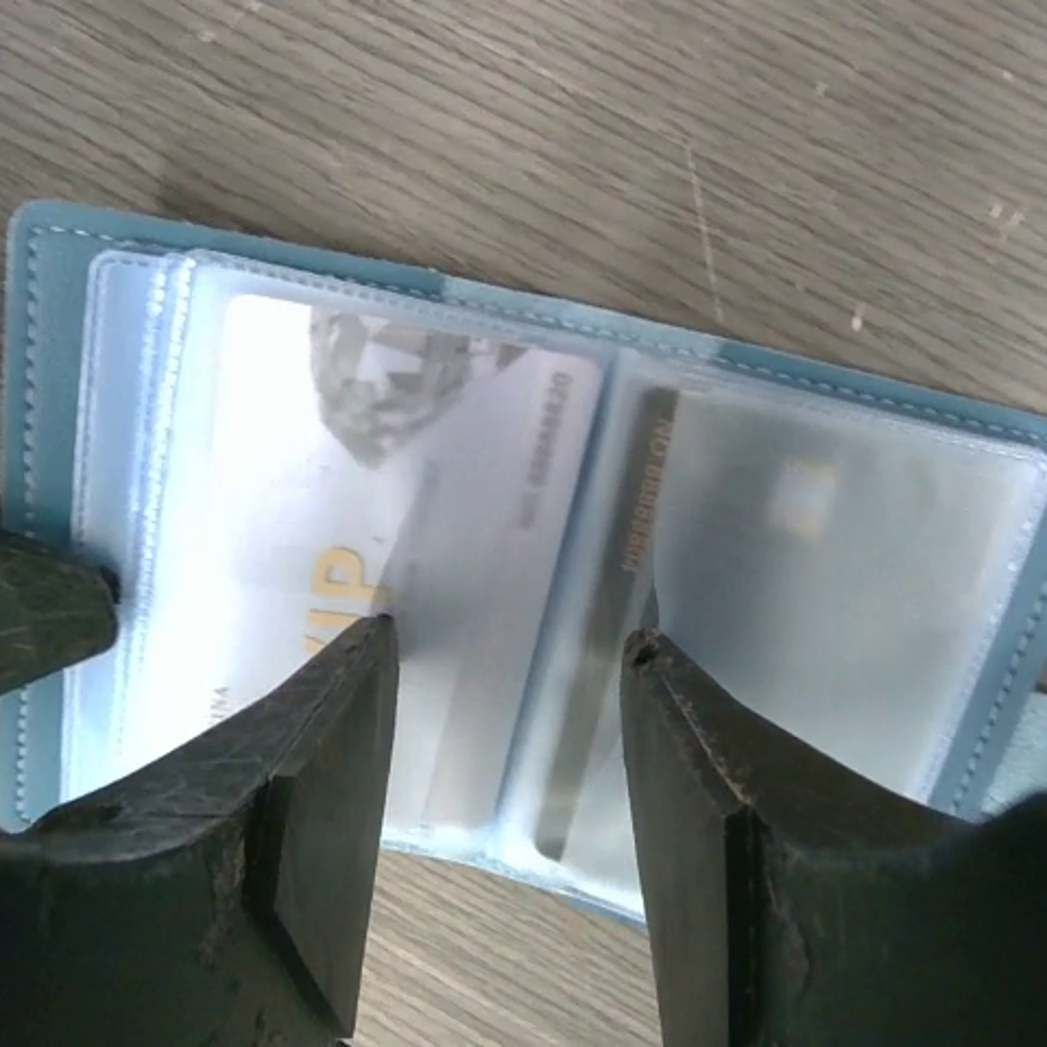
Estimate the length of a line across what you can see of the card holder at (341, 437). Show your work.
Actual span ≈ 15.1 cm
Edge pixels: (7, 509), (1038, 663)
Span in pixels = √((1038 - 7)² + (663 - 509)²) = 1042 px
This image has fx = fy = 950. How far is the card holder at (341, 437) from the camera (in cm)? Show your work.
Distance = focal length · actual span / span in pixels = 950 · 15.1 / 1042 = 13.8 cm
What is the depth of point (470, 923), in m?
0.182
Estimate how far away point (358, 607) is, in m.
0.148
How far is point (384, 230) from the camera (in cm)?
14.7
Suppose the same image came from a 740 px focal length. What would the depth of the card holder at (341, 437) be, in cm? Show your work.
Distance = focal length · actual span / span in pixels = 740 · 15.1 / 1042 = 10.7 cm
